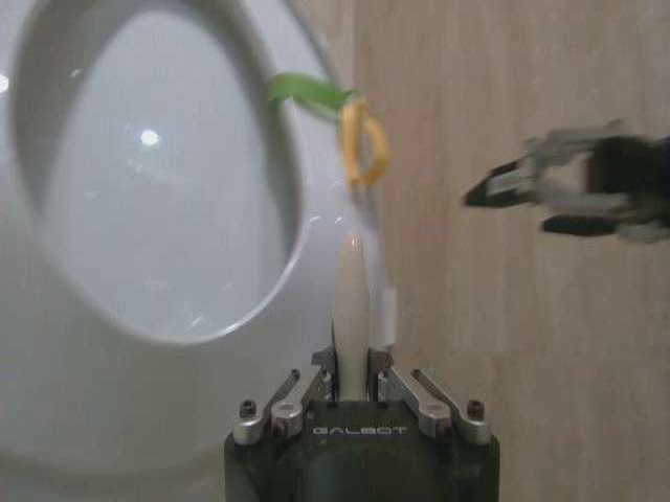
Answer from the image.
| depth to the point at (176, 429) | 0.241 metres. |
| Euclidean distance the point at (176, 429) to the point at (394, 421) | 0.186 metres. |
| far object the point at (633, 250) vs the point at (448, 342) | The point at (448, 342). |
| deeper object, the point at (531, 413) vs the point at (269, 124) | The point at (531, 413). |
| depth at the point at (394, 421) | 0.123 metres. |
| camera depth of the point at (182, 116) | 0.331 metres. |
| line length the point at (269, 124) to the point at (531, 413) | 0.518 metres. |
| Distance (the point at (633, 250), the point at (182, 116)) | 0.576 metres. |
